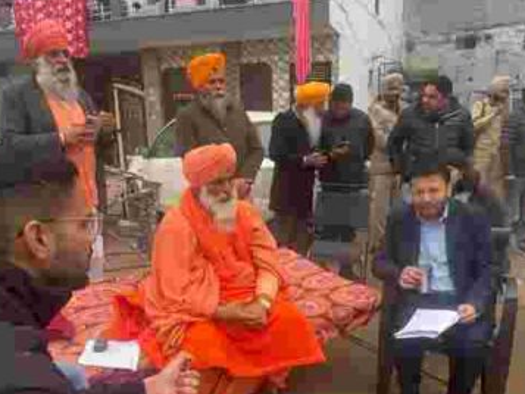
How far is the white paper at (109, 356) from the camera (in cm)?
263.9
